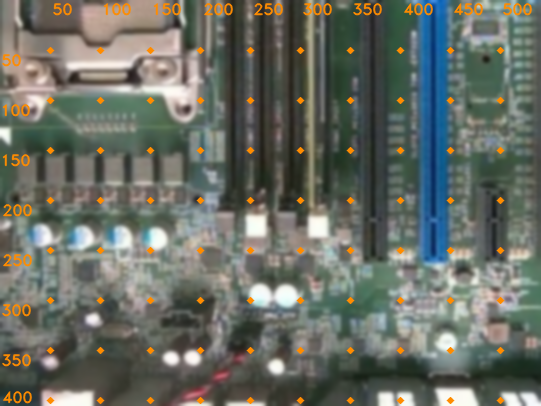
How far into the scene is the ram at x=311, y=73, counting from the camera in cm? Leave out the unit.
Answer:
20.3
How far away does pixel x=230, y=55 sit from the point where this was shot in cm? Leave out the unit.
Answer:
20.7
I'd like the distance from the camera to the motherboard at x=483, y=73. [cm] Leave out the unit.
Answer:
19.6
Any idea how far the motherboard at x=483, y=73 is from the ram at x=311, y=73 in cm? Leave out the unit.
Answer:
6.0
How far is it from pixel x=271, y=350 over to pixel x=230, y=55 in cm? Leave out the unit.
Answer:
10.5
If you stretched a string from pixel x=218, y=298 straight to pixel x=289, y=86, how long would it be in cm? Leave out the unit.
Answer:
7.9
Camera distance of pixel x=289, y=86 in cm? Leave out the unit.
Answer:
20.5
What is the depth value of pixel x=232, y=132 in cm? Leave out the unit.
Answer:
20.9
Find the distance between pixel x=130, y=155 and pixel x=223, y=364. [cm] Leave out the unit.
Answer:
8.0
